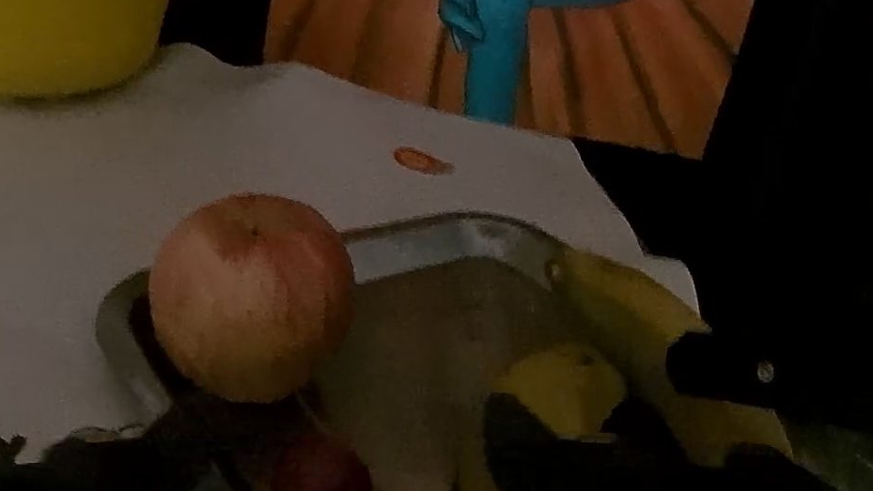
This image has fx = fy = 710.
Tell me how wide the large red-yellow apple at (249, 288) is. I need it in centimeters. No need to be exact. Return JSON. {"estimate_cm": 6}
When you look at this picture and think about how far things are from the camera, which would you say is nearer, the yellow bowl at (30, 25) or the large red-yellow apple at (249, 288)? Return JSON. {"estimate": "large red-yellow apple"}
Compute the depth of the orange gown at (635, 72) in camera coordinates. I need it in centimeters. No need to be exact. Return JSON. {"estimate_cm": 80}
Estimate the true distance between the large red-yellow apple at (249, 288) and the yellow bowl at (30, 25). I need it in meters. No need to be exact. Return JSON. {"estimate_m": 0.26}
